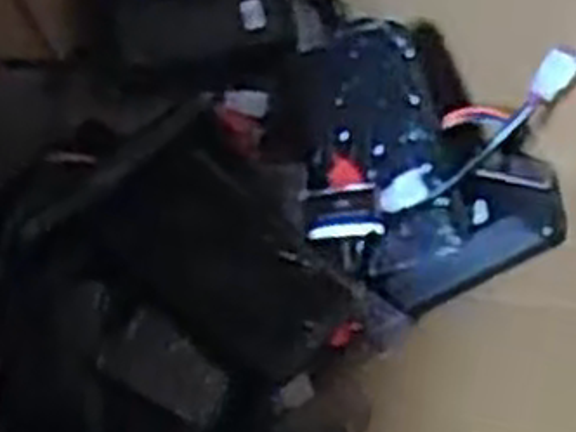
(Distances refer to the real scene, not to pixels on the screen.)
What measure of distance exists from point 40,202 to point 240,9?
0.220 metres

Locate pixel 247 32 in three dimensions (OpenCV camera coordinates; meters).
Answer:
(-0.031, -0.138, 0.971)

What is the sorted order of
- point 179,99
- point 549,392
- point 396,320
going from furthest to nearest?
point 179,99 → point 396,320 → point 549,392

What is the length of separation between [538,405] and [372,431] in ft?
0.374

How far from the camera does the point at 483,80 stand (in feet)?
3.791

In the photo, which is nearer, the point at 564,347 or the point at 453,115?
the point at 564,347

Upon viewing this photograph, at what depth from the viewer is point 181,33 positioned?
0.954 m

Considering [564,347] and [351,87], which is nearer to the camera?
[564,347]

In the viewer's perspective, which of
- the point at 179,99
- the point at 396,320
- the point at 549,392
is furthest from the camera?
the point at 179,99

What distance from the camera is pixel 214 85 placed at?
3.142ft

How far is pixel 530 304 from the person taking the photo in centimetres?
82.5

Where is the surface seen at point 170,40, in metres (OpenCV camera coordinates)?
(-0.086, -0.129, 0.951)

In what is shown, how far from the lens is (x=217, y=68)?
0.960 meters

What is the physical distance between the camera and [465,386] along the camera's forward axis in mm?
774

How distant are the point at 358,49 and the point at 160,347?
0.814 ft

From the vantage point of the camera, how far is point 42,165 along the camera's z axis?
0.881 m

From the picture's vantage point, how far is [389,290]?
873 millimetres

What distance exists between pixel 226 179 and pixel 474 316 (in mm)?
190

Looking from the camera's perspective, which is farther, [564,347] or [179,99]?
[179,99]

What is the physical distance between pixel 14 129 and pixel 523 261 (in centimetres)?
35.0

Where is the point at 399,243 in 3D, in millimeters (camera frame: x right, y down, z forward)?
(74, 18, 868)

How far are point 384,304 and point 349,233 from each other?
0.052 meters

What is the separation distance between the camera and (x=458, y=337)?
0.838m
